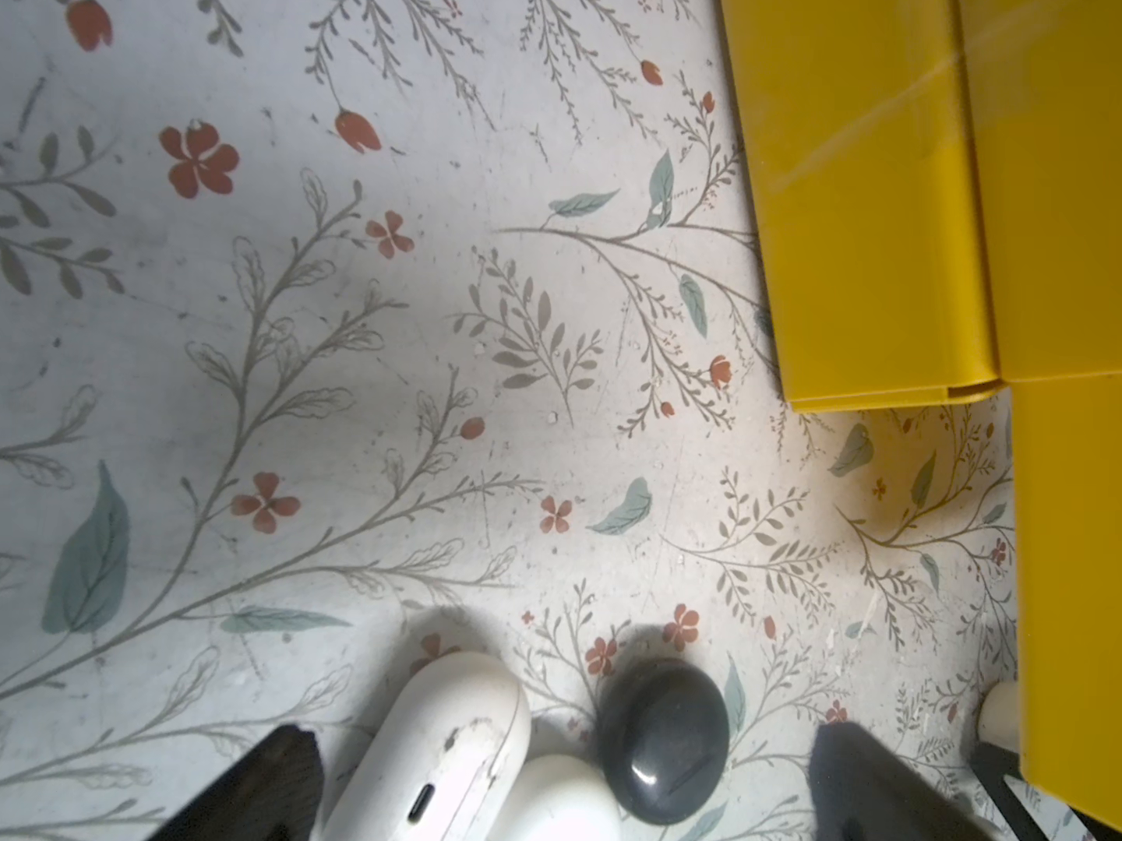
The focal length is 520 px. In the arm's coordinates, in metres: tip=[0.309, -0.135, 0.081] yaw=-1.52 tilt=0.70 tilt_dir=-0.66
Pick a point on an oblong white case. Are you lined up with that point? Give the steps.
Oblong white case: at (427, 779)
Spot straight below the gripper: (465, 662)
Offset right in the picture: about -0.011 m
Offset up in the picture: about -0.023 m
Picture right, in the arm's axes = (cos(yaw), sin(yaw)) = (cos(-1.52), sin(-1.52)) = (0.051, -0.999)
Picture up, in the arm's axes = (-sin(yaw), cos(yaw)) = (0.999, 0.051)
Move = offset right * picture right + offset up * picture up = -0.011 * (0.051, -0.999) + (-0.023) * (0.999, 0.051) = (-0.024, 0.010) m
Goal = tip + move = (0.309, -0.135) + (-0.024, 0.010) = (0.285, -0.125) m
Distance to move = sqrt((-0.024)^2 + 0.010^2) = 0.026 m
Lined up (within 0.02 m)? 0.026 >= 0.02, so no
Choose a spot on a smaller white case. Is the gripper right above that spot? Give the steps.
Smaller white case: at (550, 837)
Spot straight below the gripper: (465, 662)
Offset right in the picture: about 0.025 m
Offset up in the picture: about -0.049 m
Picture right, in the arm's axes = (cos(yaw), sin(yaw)) = (cos(-1.52), sin(-1.52)) = (0.051, -0.999)
Picture up, in the arm's axes = (-sin(yaw), cos(yaw)) = (0.999, 0.051)
Move = offset right * picture right + offset up * picture up = 0.025 * (0.051, -0.999) + (-0.049) * (0.999, 0.051) = (-0.048, -0.027) m
Goal = tip + move = (0.309, -0.135) + (-0.048, -0.027) = (0.261, -0.162) m
Distance to move = sqrt((-0.048)^2 + (-0.027)^2) = 0.055 m
Lined up (within 0.02 m)? 0.055 >= 0.02, so no
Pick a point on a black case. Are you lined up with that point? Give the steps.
Black case: at (661, 739)
Spot straight below the gripper: (465, 662)
Offset right in the picture: about 0.064 m
Offset up in the picture: about -0.032 m
Picture right, in the arm's axes = (cos(yaw), sin(yaw)) = (cos(-1.52), sin(-1.52)) = (0.051, -0.999)
Picture up, in the arm's axes = (-sin(yaw), cos(yaw)) = (0.999, 0.051)
Move = offset right * picture right + offset up * picture up = 0.064 * (0.051, -0.999) + (-0.032) * (0.999, 0.051) = (-0.029, -0.066) m
Goal = tip + move = (0.309, -0.135) + (-0.029, -0.066) = (0.280, -0.201) m
Distance to move = sqrt((-0.029)^2 + (-0.066)^2) = 0.072 m
Lined up (within 0.02 m)? 0.072 >= 0.02, so no
